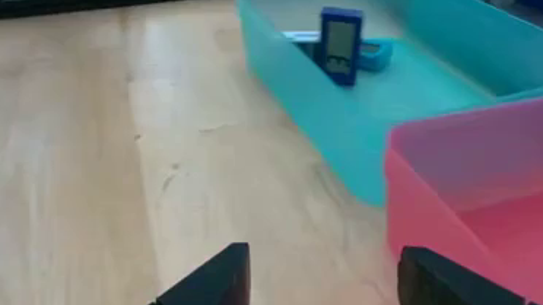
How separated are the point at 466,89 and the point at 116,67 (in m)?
0.329

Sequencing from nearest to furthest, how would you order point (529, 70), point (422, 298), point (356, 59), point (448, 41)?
point (422, 298) → point (529, 70) → point (356, 59) → point (448, 41)

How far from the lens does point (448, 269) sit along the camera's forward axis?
0.087 meters

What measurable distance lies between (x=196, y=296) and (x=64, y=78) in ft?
1.416

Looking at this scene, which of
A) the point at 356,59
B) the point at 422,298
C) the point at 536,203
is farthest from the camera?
the point at 356,59

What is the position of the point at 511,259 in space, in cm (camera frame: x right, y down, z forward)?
(13.5, 6.0, 26.1)

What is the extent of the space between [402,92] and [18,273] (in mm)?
327

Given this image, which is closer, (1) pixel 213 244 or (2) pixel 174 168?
(1) pixel 213 244

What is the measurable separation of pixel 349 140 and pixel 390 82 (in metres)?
0.174

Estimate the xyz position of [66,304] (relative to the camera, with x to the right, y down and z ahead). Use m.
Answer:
(-0.106, 0.078, 0.240)

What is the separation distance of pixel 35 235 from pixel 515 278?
0.905ft

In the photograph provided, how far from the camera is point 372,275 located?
25.5 cm

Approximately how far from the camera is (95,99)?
41.7 cm

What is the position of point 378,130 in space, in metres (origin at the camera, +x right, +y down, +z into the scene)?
(0.057, -0.011, 0.255)

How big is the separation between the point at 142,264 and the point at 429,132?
17.4 centimetres

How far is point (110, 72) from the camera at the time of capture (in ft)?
1.520

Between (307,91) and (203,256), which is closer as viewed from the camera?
(203,256)

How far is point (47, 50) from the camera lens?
507mm

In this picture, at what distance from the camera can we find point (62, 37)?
1.764ft

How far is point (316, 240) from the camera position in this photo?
0.276 meters

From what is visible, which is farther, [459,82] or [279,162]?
[459,82]

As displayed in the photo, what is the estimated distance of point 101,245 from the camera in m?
0.274

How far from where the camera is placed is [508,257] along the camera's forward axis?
0.262m
